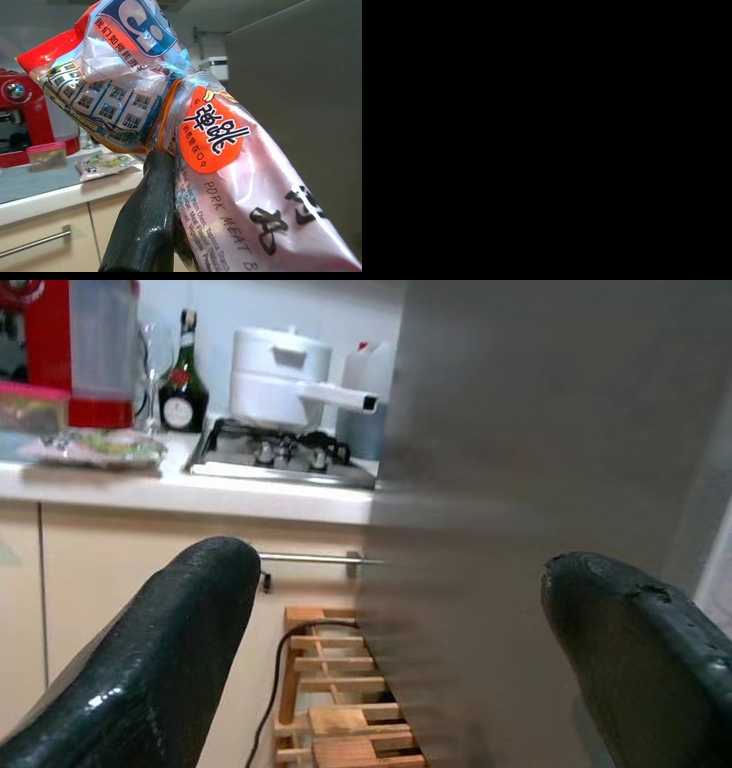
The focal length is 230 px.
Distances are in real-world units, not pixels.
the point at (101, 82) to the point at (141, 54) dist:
1.8 cm
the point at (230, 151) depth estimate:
6.1 cm
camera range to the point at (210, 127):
6.6 cm
